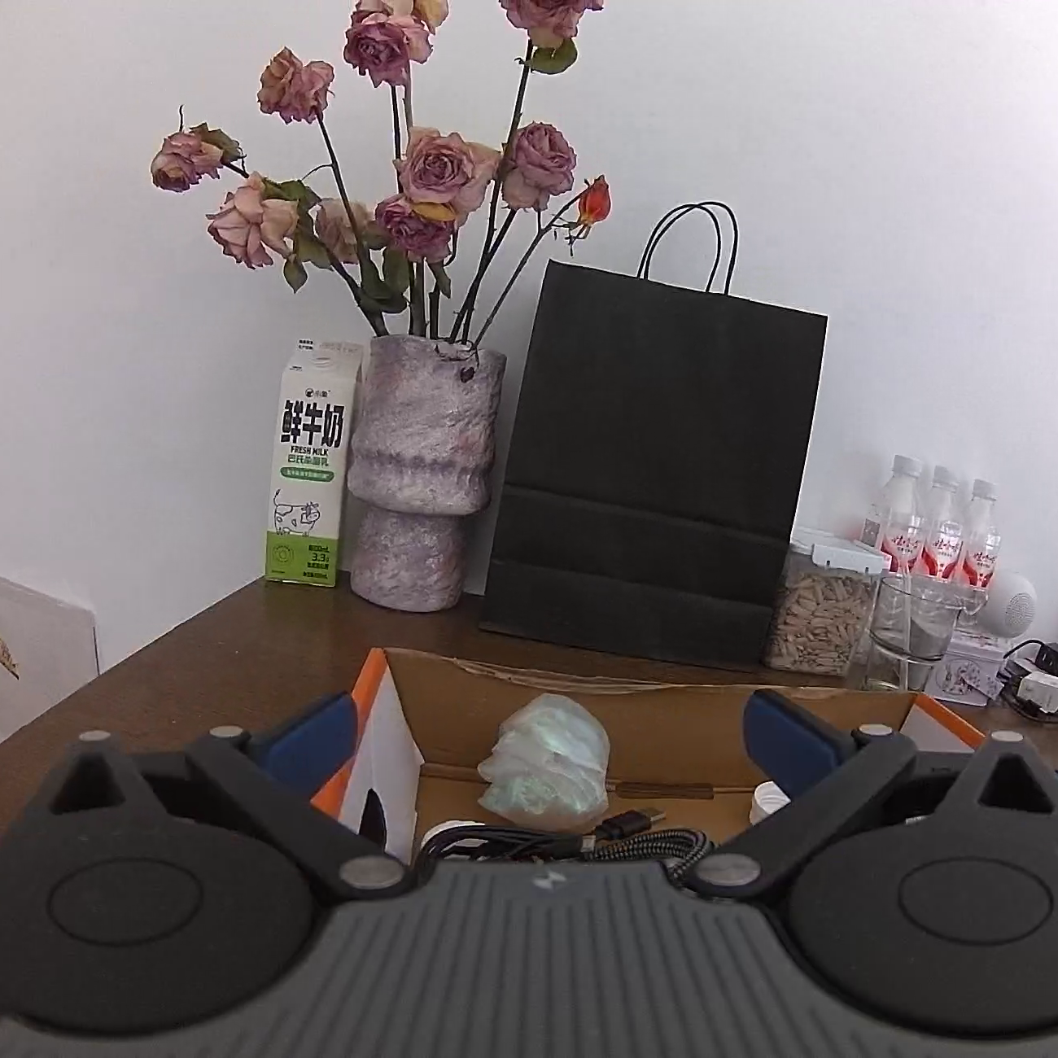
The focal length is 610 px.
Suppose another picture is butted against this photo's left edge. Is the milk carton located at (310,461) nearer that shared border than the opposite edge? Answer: Yes
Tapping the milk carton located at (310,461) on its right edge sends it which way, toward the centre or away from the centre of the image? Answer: Away from the centre
